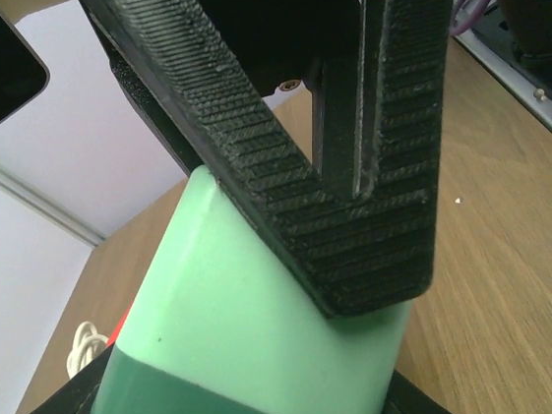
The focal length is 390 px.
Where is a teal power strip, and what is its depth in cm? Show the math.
Location: (227, 359)
Endpoints: (136, 296), (381, 406)
Span in pixels = √((381 − 136)² + (406 − 296)²) = 269 px
Physical span ≈ 4.1 cm
Depth = focal length × physical span ÷ span in pixels = 390 × 4.1 ÷ 269 = 5.9 cm
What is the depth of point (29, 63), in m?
0.097
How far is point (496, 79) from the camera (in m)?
0.291
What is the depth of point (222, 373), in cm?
5.5
